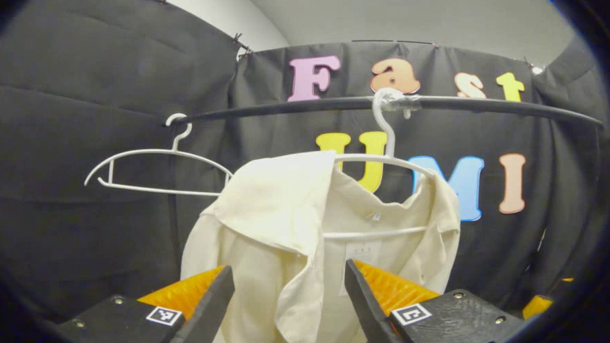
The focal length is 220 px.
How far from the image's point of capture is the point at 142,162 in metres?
0.744

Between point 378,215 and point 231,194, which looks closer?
point 231,194

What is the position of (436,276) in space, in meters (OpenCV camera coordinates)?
(0.190, 0.173, 0.239)

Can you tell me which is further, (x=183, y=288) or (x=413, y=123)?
(x=413, y=123)

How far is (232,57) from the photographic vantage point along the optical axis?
1235mm

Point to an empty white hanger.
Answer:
(154,171)

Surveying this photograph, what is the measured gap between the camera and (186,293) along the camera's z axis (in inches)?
3.84

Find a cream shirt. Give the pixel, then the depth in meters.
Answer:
(295,250), 0.160 meters

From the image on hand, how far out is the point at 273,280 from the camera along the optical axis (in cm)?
18.8

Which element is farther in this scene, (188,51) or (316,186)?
(188,51)

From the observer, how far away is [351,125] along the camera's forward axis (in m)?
0.987

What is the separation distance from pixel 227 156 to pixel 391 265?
1013 millimetres

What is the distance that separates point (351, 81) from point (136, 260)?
56.40 inches

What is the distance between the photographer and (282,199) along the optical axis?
184 millimetres

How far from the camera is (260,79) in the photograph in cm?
116.7

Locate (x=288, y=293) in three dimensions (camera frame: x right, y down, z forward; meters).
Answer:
(-0.011, 0.112, 0.151)

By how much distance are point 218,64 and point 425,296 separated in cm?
145.0

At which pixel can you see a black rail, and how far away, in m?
(466,105), 0.217 m

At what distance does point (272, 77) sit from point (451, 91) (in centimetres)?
98.4

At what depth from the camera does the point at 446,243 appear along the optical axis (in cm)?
24.9
